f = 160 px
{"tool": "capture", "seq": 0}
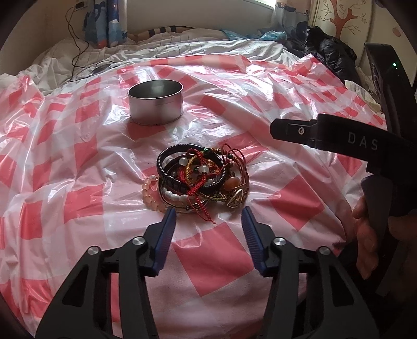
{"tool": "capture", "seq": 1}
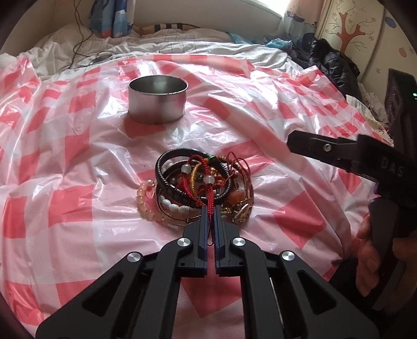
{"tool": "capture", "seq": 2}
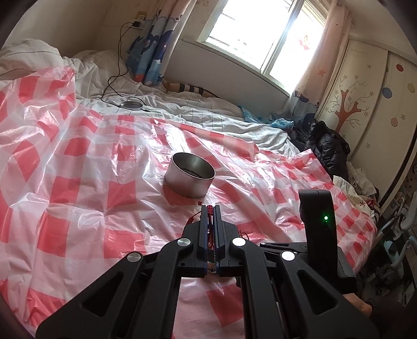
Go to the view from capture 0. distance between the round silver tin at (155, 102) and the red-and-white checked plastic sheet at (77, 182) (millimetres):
164
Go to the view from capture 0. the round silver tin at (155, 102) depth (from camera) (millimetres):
216
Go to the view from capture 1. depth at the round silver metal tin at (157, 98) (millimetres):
196
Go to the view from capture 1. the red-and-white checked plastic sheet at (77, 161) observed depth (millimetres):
162
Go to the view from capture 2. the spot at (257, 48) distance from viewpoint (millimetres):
1144
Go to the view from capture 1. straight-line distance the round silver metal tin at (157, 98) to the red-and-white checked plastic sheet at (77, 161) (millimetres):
139
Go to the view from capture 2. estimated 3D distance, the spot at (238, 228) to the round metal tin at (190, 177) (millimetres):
135
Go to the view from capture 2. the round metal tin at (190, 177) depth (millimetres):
291
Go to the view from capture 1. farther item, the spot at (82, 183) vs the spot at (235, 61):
spot at (235, 61)
